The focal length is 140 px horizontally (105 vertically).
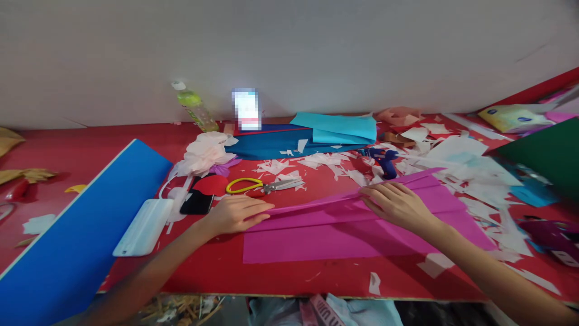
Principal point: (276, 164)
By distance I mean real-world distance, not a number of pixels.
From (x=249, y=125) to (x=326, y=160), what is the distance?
12.04 inches

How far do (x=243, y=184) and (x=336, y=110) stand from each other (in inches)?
18.99

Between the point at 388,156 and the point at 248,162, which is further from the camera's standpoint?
the point at 248,162

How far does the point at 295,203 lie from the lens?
13.86 inches

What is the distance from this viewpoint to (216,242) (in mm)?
313

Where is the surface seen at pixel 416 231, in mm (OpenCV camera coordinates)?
(228, 144, 231)

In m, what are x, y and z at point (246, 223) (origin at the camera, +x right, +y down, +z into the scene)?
(-0.051, 0.135, 0.245)

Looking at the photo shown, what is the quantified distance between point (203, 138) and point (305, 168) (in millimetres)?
356

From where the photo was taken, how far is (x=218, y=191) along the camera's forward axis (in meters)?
0.387

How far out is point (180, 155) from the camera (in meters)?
0.518

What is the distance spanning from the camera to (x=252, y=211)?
0.794 ft

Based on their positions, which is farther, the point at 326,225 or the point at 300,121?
the point at 300,121

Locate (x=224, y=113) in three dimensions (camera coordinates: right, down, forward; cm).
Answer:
(-20.1, -26.5, 55.0)

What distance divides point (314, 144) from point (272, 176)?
20.2cm

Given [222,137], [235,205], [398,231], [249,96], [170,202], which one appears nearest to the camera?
[235,205]

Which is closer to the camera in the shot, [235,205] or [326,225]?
[235,205]

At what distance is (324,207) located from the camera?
0.336 meters

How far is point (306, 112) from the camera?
1.735 feet

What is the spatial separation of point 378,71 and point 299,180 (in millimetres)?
582

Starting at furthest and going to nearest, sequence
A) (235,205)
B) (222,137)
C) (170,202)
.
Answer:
(222,137) → (170,202) → (235,205)

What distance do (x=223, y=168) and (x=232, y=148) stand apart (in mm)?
94

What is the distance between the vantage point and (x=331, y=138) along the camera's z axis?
1.534ft

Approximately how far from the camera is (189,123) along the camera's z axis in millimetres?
610
